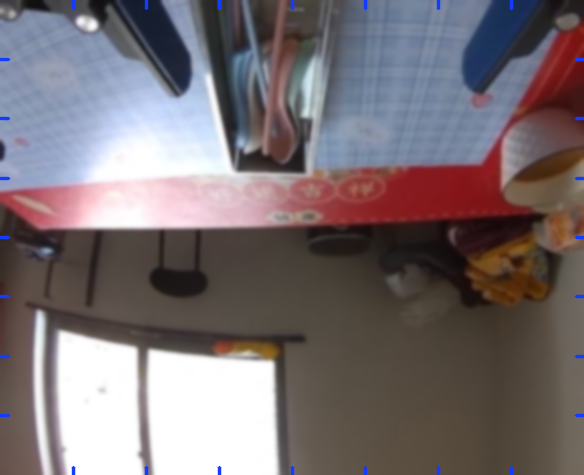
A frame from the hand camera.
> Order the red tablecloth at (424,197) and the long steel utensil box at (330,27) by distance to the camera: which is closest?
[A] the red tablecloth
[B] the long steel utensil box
[B]
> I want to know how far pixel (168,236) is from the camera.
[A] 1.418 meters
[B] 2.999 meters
[A]
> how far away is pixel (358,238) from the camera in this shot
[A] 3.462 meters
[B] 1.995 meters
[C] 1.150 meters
[C]
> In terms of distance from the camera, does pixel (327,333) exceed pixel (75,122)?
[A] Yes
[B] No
[A]
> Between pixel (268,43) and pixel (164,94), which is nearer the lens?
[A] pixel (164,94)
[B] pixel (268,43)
[B]
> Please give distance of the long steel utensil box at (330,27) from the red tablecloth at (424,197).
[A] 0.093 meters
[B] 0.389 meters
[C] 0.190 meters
[B]
